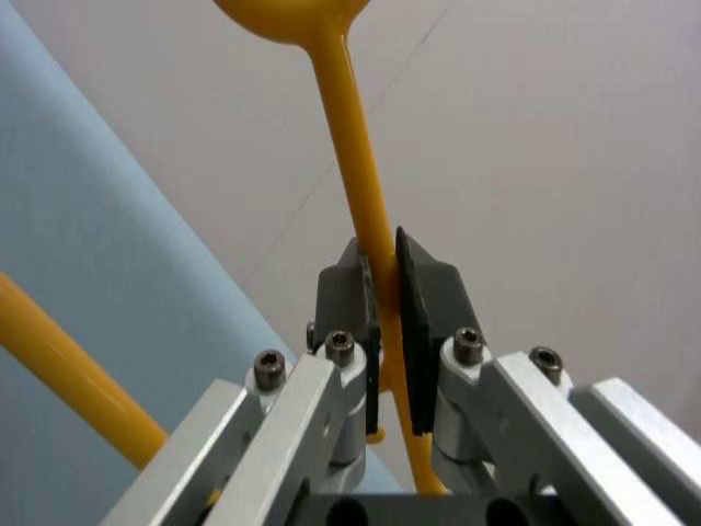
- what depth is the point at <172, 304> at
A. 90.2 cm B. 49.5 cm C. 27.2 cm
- B.
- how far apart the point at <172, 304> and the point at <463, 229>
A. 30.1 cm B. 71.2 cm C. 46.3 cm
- C.
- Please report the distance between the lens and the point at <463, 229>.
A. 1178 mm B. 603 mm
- B.
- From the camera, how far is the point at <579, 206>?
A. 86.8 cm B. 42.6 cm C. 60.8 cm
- C.
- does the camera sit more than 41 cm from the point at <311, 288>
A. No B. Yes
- B.
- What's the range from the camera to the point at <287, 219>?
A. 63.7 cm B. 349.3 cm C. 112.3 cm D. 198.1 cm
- A.
